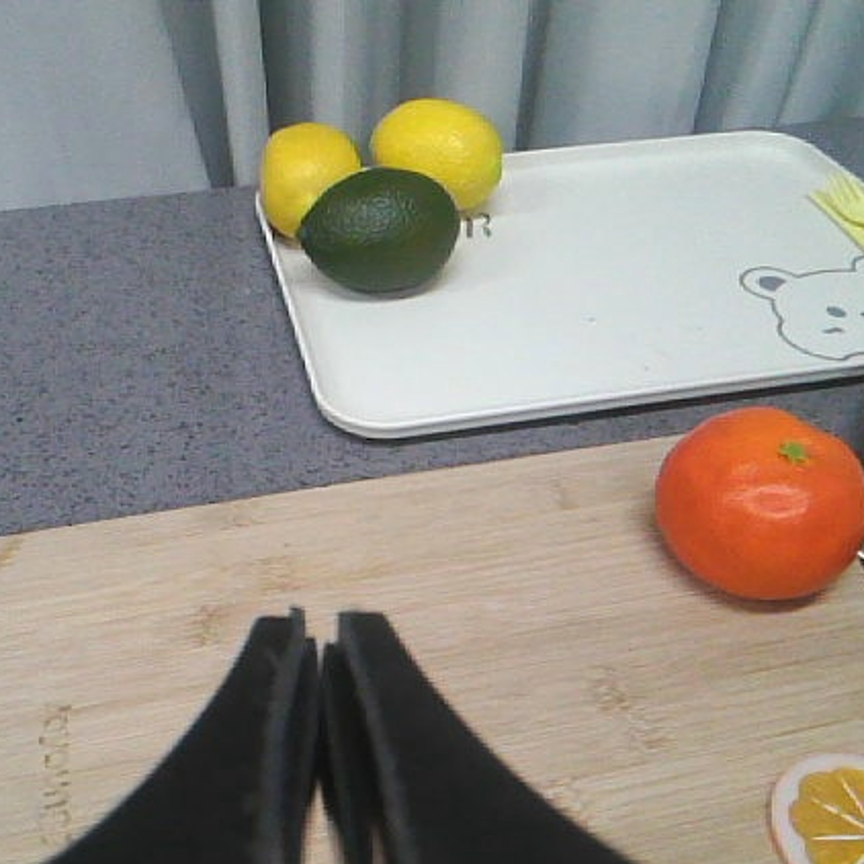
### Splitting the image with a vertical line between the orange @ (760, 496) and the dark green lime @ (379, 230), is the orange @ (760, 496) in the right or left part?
Right

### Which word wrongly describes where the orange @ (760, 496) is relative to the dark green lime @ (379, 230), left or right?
Left

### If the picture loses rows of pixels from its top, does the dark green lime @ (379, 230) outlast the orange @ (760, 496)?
No

